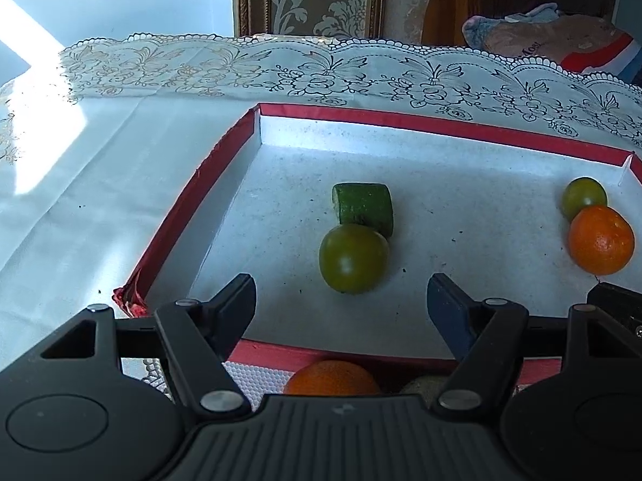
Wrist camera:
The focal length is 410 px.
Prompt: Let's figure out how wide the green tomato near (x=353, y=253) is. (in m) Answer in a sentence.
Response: The real-world width of the green tomato near (x=353, y=253) is close to 0.032 m.

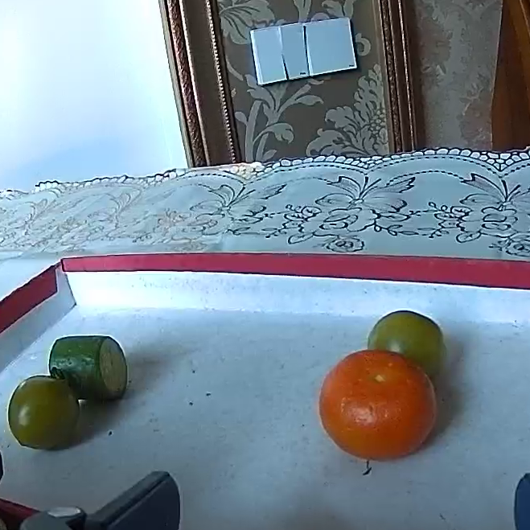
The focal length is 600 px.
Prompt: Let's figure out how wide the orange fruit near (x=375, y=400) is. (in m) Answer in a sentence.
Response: The real-world width of the orange fruit near (x=375, y=400) is close to 0.043 m.

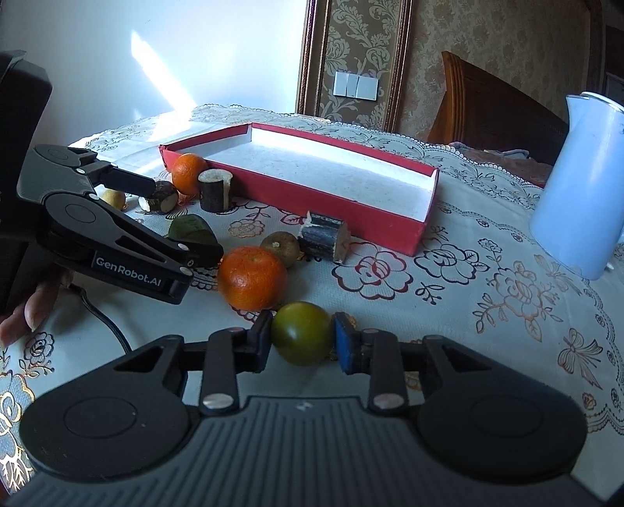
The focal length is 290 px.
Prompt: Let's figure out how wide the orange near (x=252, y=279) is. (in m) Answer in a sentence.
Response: The real-world width of the orange near (x=252, y=279) is close to 0.043 m.

